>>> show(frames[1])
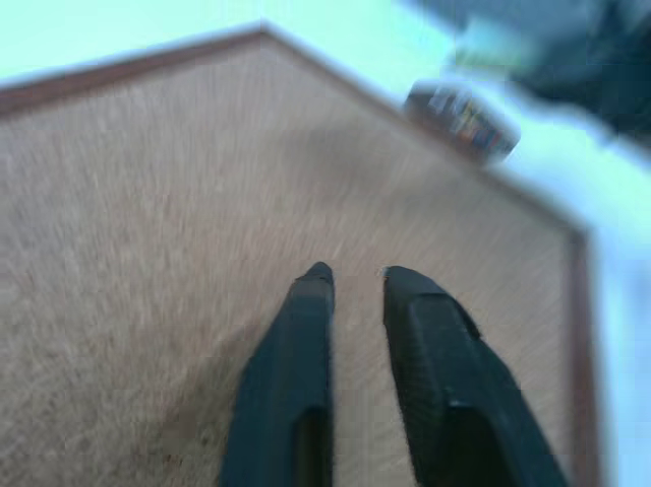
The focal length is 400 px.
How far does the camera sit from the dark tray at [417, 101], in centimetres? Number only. 34.7
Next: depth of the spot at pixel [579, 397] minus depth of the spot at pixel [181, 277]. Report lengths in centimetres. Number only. 4.1
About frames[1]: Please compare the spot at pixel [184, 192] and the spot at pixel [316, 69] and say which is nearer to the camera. spot at pixel [184, 192]
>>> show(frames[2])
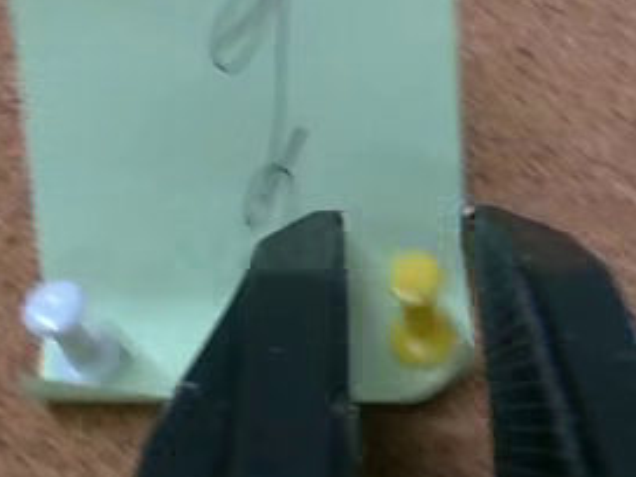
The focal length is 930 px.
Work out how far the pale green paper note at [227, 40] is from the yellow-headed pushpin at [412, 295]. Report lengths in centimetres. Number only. 3.5
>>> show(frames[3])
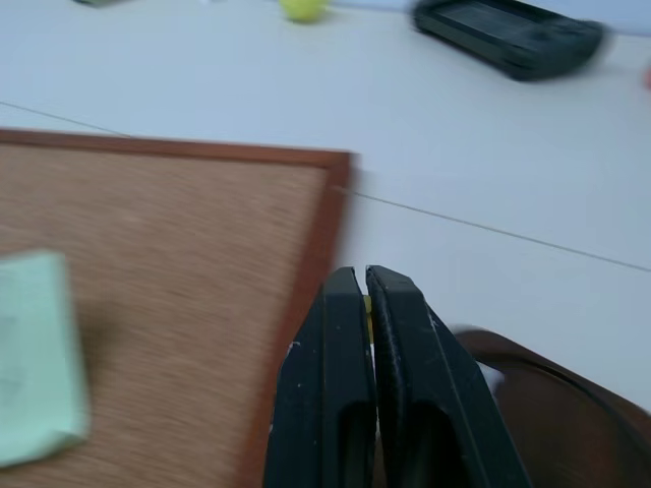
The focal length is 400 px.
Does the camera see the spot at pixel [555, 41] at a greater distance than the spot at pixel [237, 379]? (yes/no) yes
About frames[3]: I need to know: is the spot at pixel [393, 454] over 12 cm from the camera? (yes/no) no
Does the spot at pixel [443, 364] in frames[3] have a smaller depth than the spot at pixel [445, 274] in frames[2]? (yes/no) yes
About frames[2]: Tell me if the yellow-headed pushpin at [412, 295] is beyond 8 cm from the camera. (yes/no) yes
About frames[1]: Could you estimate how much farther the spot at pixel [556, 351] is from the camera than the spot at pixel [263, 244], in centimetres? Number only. 3.0
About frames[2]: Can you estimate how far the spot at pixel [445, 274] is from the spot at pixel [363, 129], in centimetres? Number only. 1.9
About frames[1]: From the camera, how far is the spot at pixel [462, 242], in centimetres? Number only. 23.6
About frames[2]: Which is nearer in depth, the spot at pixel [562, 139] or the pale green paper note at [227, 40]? pale green paper note at [227, 40]
